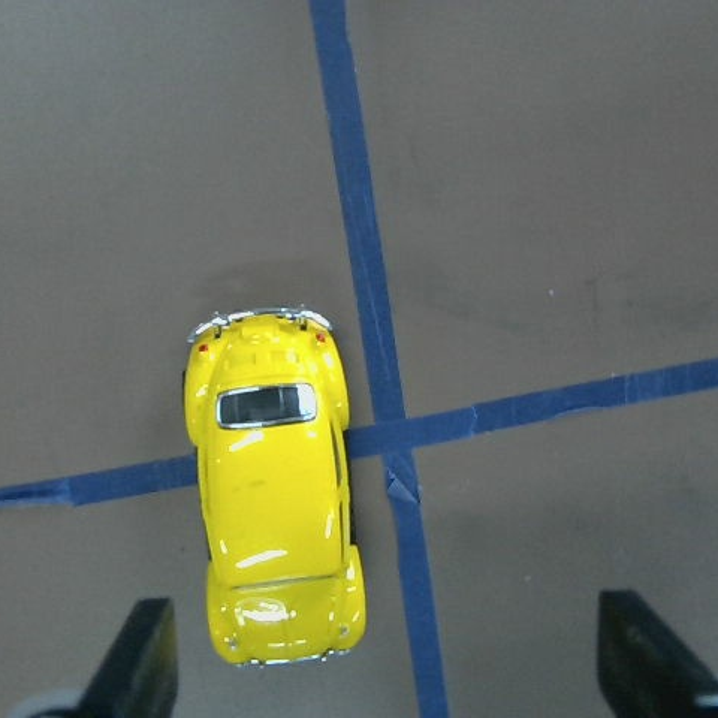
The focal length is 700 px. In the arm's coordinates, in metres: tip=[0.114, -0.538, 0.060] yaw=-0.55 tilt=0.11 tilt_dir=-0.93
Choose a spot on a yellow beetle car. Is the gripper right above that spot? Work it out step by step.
Yellow beetle car: at (265, 389)
Spot straight below the gripper: (359, 542)
Gap right in the picture ≈ -0.025 m
Gap up in the picture ≈ 0.046 m
Picture right, in the arm's axes = (cos(yaw), sin(yaw)) = (cos(-0.55), sin(-0.55)) = (0.853, -0.523)
Picture up, in the arm's axes = (-sin(yaw), cos(yaw)) = (0.523, 0.853)
Move = gap right * picture right + gap up * picture up = -0.025 * (0.853, -0.523) + 0.046 * (0.523, 0.853) = (0.003, 0.052) m
Target = tip + move = (0.114, -0.538) + (0.003, 0.052) = (0.117, -0.486) m
Distance to move = sqrt(0.003^2 + 0.052^2) = 0.052 m
Lined up (within 0.02 m)? 0.052 >= 0.02, so no
